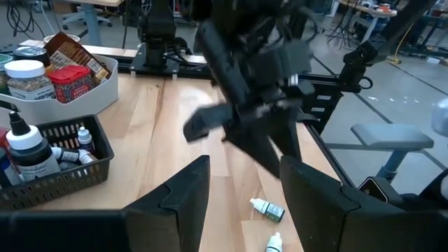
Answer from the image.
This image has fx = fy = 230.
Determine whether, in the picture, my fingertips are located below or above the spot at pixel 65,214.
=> The fingertips appear above the spot at pixel 65,214 in the picture.
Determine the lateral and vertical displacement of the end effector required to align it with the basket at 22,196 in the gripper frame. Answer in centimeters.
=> Shift 24.2 centimeters left and 10.5 centimeters down.
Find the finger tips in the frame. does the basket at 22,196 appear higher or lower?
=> In the frame, the basket at 22,196 appears lower than the finger tips.
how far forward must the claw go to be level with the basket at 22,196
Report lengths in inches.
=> About 4.6 inches.
